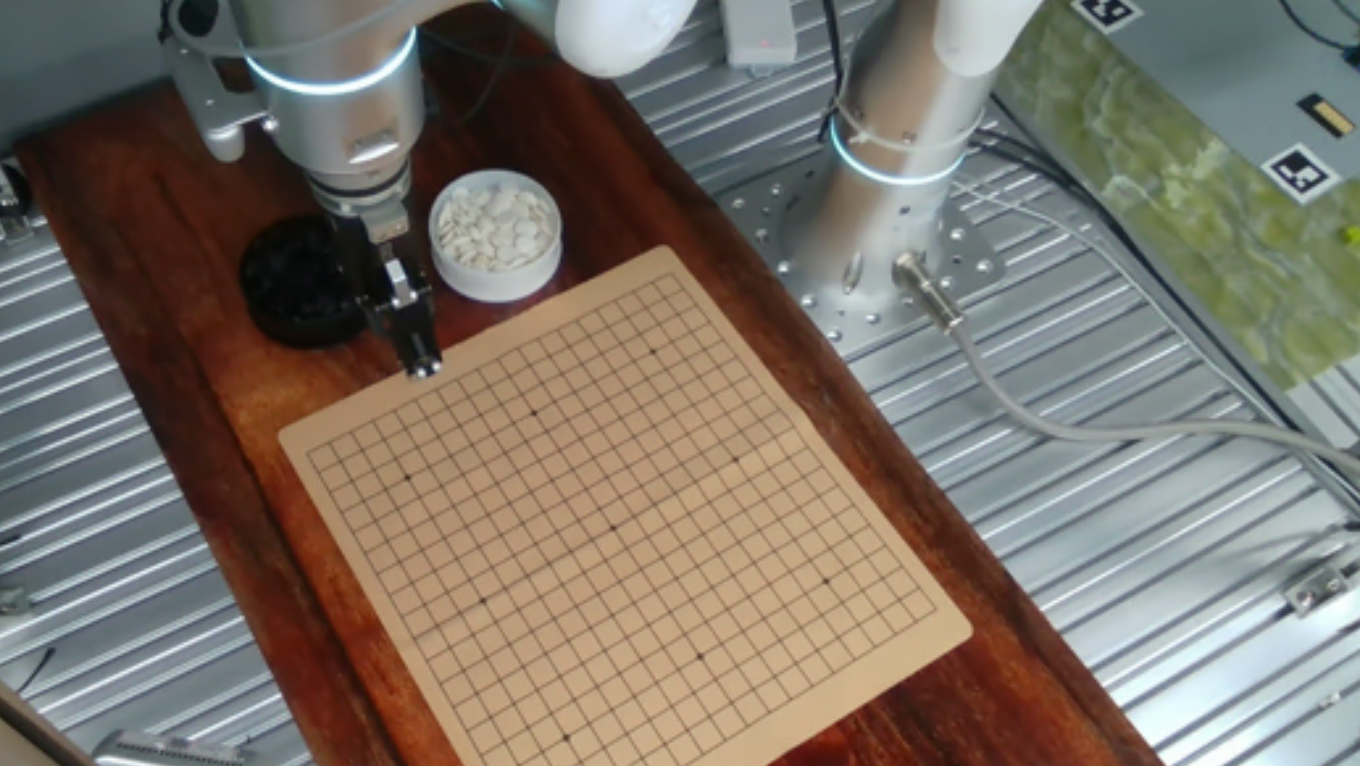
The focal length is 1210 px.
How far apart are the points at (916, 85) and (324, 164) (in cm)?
50.7
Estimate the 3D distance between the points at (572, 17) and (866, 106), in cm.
48.6
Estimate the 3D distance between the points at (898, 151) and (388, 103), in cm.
51.5
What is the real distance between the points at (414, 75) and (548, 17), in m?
0.12
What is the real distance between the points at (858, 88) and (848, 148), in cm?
6.5
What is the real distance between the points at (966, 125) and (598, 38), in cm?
52.0
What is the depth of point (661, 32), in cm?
65.2
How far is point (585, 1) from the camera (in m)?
0.61
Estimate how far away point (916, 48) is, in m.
0.95
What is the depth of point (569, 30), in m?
0.62
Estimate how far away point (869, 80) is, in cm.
101.1
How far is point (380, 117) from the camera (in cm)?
71.0
